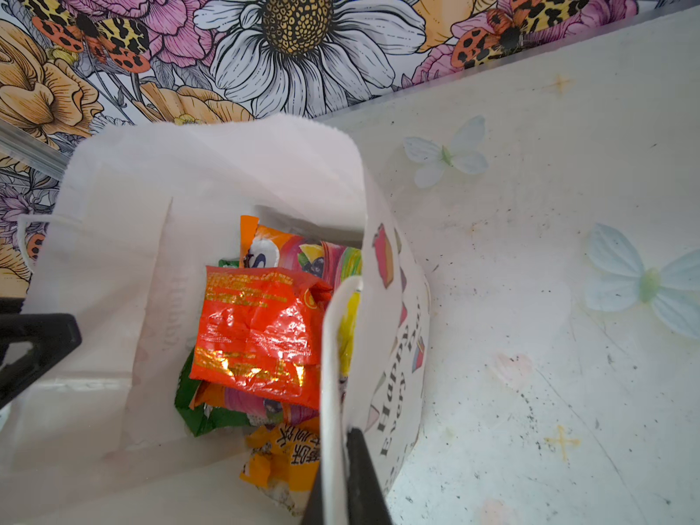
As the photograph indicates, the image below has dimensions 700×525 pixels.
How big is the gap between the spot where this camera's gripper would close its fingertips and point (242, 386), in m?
0.091

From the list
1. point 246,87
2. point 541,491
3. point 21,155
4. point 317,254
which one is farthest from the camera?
point 21,155

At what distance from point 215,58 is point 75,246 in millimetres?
393

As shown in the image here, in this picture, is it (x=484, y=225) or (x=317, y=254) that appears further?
(x=484, y=225)

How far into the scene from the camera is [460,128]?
15.65 inches

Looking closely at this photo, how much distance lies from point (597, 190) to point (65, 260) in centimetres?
44.4

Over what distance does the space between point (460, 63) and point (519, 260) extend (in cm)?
29.5

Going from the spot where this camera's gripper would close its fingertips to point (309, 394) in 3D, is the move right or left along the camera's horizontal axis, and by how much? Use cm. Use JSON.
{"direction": "left", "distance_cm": 2.0}

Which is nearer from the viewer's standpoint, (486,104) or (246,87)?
(486,104)

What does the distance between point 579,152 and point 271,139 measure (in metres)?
0.356

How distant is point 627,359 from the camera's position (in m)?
0.260

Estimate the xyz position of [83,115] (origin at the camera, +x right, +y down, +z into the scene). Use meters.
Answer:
(-0.492, -0.253, 0.548)

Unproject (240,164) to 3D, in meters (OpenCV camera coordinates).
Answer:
(-0.059, -0.048, 0.158)

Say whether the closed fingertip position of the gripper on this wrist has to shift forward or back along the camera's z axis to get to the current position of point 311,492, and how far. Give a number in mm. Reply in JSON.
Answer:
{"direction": "back", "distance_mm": 27}

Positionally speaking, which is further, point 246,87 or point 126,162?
point 246,87

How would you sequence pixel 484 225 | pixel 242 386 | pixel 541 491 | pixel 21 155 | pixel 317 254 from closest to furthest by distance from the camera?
pixel 242 386 → pixel 317 254 → pixel 541 491 → pixel 484 225 → pixel 21 155

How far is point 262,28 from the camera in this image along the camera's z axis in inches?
15.90

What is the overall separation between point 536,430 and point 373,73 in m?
0.471

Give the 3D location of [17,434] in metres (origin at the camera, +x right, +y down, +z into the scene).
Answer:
(-0.161, 0.078, 0.135)

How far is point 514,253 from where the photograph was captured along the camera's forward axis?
0.322 m

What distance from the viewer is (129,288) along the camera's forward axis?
0.597ft

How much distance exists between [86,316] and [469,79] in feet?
1.575

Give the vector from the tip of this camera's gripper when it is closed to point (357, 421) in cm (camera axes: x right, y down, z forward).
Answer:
(0.5, -0.9, -0.3)

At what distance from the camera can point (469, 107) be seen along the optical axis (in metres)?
0.403

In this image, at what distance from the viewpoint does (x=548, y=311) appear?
0.293 meters

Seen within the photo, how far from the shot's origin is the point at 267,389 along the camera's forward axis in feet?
0.524

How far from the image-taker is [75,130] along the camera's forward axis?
579mm
